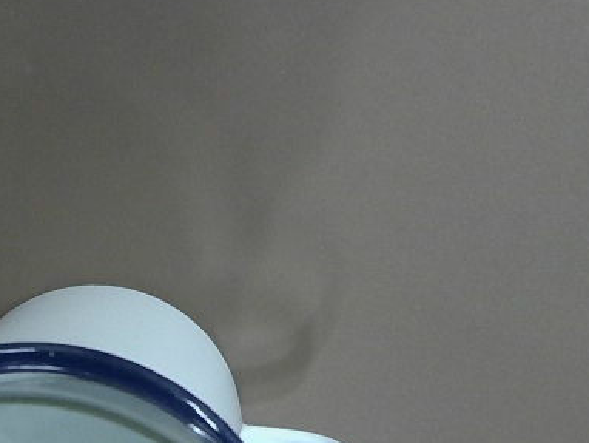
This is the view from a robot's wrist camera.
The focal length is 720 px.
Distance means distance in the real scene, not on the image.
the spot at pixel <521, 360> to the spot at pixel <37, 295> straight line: 16.7 centimeters.
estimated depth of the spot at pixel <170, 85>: 23.1 centimeters.
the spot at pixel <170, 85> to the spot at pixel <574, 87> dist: 13.3 centimeters.
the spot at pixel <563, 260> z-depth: 25.4 centimeters.
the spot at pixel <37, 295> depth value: 23.1 centimeters.
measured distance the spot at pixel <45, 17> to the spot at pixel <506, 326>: 18.4 centimeters.
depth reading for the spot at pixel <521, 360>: 25.6 centimeters.
